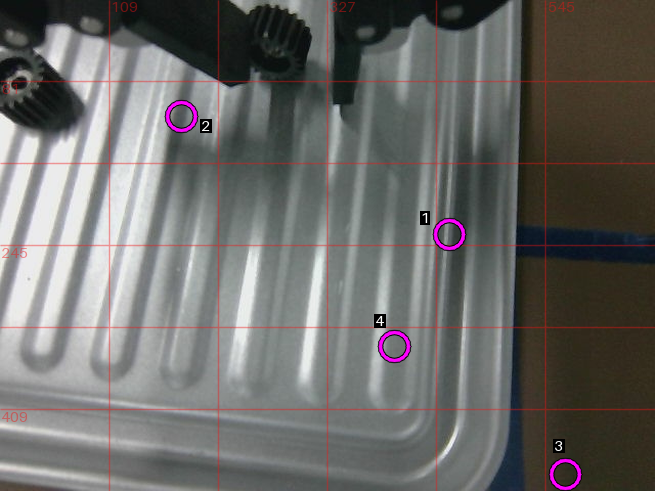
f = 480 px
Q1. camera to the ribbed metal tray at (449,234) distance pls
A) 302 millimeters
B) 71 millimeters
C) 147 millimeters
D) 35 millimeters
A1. C) 147 millimeters

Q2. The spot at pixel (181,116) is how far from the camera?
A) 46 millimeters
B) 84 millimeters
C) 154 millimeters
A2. C) 154 millimeters

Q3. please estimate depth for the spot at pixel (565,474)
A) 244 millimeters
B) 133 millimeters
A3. B) 133 millimeters

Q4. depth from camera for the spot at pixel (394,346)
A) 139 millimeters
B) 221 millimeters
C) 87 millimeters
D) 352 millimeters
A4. A) 139 millimeters

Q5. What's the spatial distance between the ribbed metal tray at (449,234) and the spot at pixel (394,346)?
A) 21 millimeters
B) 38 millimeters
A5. B) 38 millimeters

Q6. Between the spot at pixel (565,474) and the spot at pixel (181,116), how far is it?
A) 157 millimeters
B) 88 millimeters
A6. A) 157 millimeters

